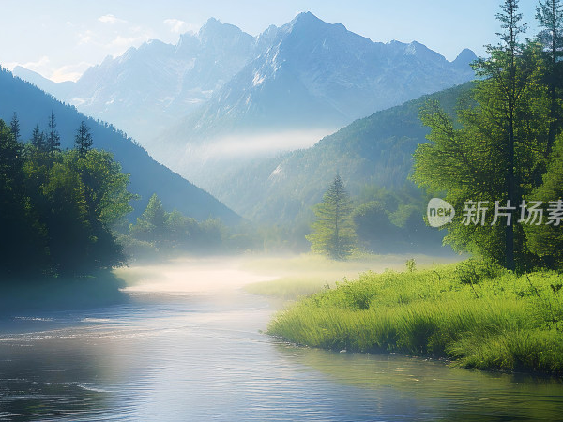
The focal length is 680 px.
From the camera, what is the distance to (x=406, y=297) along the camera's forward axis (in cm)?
3546

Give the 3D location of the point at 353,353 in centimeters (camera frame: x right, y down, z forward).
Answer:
(321, 636, 3062)

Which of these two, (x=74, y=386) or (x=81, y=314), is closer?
(x=74, y=386)

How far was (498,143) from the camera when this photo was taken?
43244 millimetres

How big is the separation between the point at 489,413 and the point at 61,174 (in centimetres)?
6456

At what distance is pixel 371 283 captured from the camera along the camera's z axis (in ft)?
134

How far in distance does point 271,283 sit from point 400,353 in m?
48.1

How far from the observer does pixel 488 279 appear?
37.6 meters

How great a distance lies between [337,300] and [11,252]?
36.8 meters

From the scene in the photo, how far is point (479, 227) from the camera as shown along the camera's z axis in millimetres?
44269

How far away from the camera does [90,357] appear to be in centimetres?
3060

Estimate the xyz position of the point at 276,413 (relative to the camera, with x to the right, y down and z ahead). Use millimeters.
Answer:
(-145, 5598, 18868)

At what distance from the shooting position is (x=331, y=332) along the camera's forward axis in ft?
107

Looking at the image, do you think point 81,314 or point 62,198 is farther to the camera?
point 62,198

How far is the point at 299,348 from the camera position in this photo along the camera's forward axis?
107 ft

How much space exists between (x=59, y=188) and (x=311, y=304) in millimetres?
43457

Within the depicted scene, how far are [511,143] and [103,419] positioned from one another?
3203 cm

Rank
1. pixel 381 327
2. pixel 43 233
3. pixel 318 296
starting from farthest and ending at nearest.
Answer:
pixel 43 233
pixel 318 296
pixel 381 327

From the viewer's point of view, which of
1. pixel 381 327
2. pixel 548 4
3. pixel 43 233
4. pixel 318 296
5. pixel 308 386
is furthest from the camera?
pixel 43 233

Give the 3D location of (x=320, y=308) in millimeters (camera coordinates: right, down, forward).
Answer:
(2092, 5282, 36793)

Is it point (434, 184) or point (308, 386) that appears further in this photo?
point (434, 184)

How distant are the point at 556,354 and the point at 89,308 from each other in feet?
151

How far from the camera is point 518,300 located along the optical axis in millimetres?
28647
